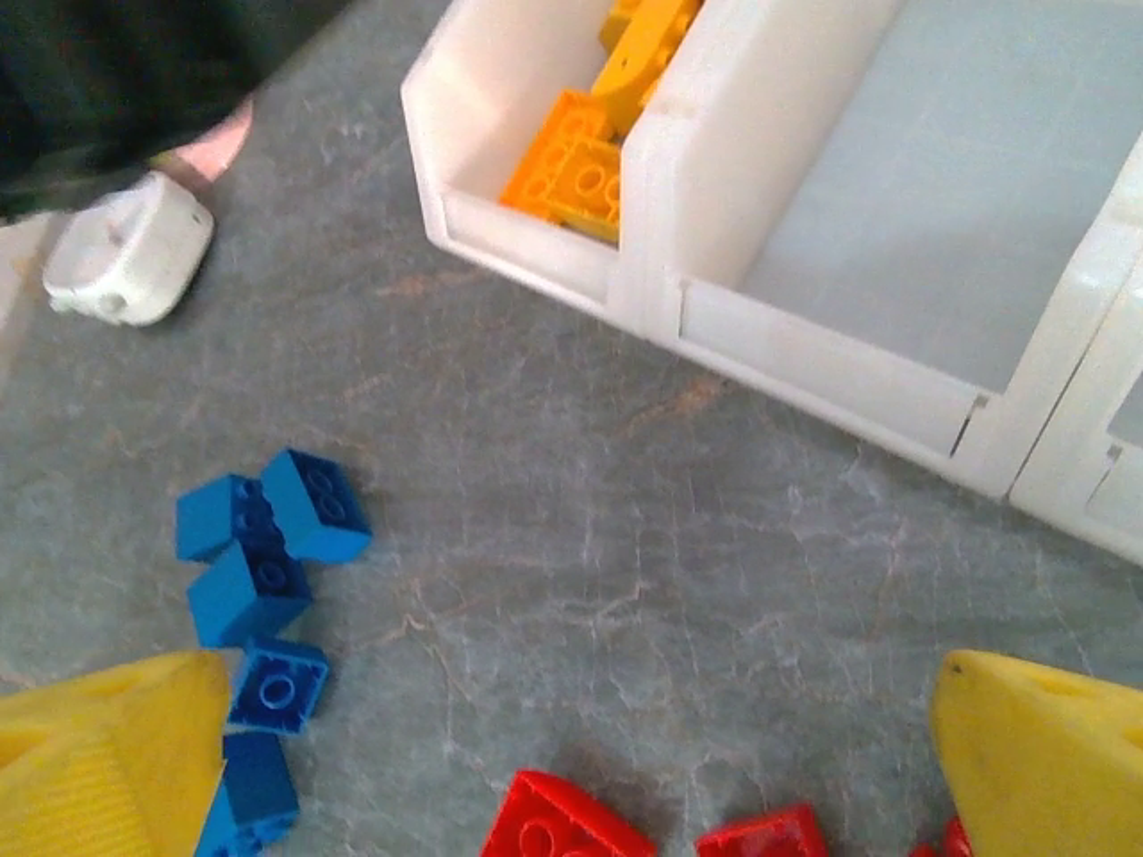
Would a 0.06 meters slot accommodate the blue brick located at column 318, row 516 widthwise?
Yes.
please estimate depth for the red lego located at column 549, row 820
Measure in metres. Round it.
I'd estimate 0.22 meters.
depth of the blue brick located at column 318, row 516
Measure in metres. Round it.
Approximately 0.29 meters.
Roughly how far is the blue brick located at column 318, row 516 from the red lego located at column 549, row 820 in the actual scene (metres)? Round it.
About 0.15 meters.
What is the real-world size of the blue brick located at column 318, row 516 at its longest (metres)? Round it.
0.05 meters.
